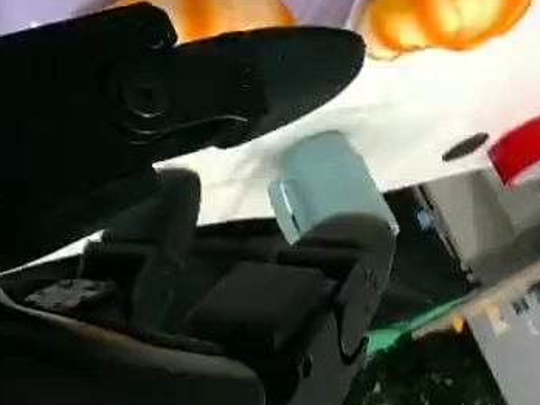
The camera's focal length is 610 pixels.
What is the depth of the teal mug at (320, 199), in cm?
50.9
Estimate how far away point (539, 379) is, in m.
2.650
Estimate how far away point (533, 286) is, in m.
2.360
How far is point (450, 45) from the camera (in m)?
0.364
